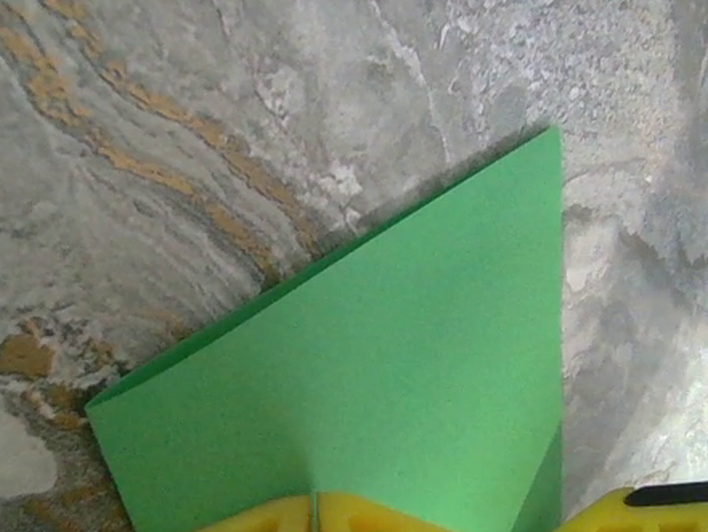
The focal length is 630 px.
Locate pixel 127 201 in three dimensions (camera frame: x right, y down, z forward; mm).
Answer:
(-23, -7, 63)

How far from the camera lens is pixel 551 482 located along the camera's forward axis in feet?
0.509

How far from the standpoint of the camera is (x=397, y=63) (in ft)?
0.292

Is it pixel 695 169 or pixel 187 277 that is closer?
pixel 187 277

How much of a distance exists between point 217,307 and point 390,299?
31mm

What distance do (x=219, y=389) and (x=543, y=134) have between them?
0.256 ft

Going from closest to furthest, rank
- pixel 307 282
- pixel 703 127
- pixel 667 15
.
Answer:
pixel 307 282, pixel 667 15, pixel 703 127

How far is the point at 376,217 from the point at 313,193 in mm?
13

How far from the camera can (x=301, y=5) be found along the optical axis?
7.5 centimetres

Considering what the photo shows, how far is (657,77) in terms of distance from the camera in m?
0.154

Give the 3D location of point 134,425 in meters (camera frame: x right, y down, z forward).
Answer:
(-0.024, 0.018, 0.067)

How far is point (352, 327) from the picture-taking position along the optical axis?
0.091m

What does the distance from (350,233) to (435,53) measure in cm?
3.0

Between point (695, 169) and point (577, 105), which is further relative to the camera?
point (695, 169)

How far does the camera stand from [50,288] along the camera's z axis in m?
0.059

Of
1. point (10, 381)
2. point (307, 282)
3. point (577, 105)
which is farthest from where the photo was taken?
point (577, 105)

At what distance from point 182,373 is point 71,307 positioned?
1.5cm

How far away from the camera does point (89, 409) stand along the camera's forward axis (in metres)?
0.063

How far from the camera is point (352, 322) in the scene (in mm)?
91

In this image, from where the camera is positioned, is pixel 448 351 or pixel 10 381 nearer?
pixel 10 381

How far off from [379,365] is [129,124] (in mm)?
53

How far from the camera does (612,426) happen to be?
180 mm

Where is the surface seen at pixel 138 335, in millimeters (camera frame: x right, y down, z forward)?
(-24, 8, 67)
